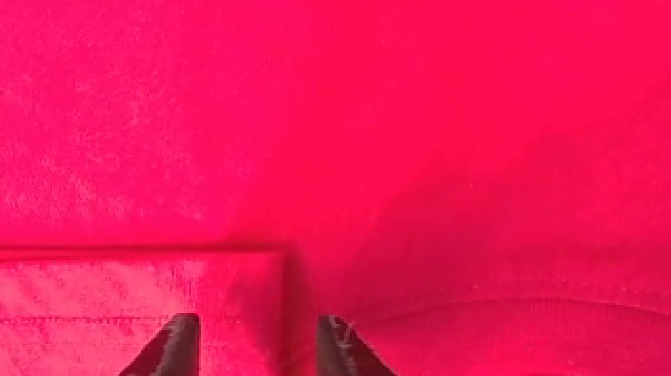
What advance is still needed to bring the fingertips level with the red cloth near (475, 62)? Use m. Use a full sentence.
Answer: The approach-axis offset between the TCP and the red cloth near (475, 62) is 0.027 m.
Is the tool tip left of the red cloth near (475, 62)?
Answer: Yes.
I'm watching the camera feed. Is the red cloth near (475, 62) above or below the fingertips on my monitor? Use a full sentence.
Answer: The red cloth near (475, 62) appears above the fingertips in the image.
